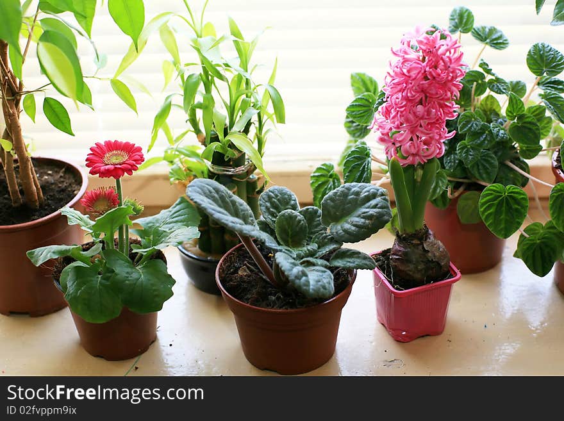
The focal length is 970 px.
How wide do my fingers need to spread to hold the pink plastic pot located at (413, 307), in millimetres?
75 millimetres
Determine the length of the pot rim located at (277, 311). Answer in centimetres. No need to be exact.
12 centimetres
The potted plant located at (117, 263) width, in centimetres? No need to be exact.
17 centimetres
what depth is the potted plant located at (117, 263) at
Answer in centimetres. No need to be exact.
94 centimetres
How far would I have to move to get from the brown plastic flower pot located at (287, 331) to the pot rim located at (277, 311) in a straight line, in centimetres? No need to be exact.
3 centimetres
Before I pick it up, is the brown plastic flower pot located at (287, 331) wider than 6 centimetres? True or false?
true
